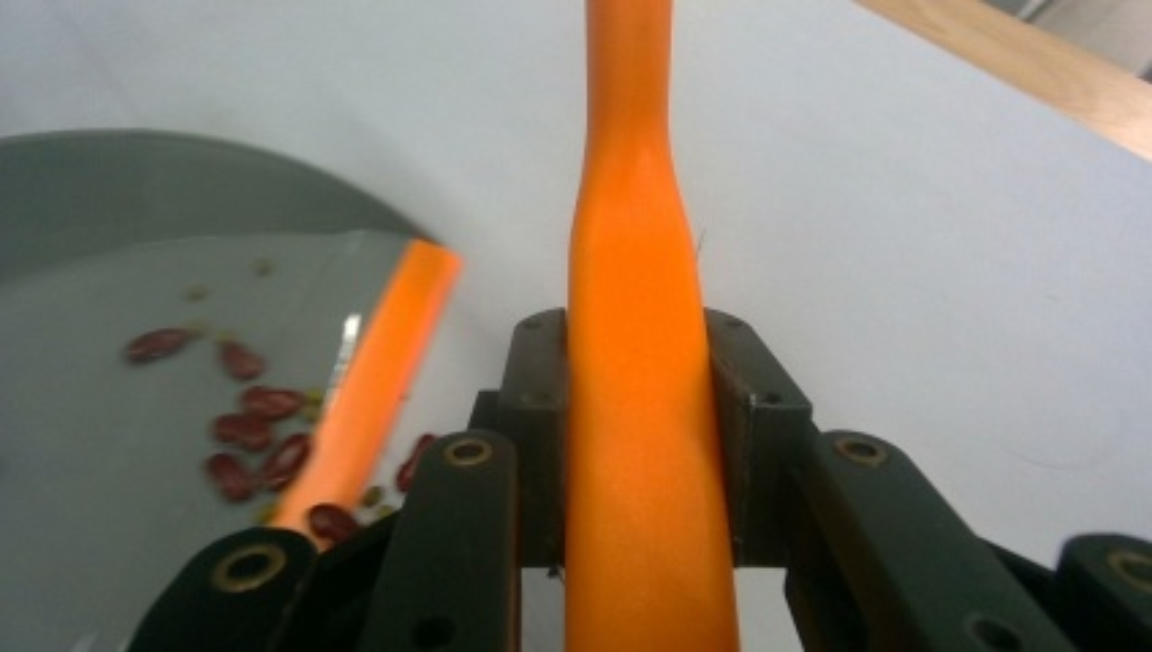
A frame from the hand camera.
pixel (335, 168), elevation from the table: 0.0 inches.
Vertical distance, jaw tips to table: 2.4 inches.
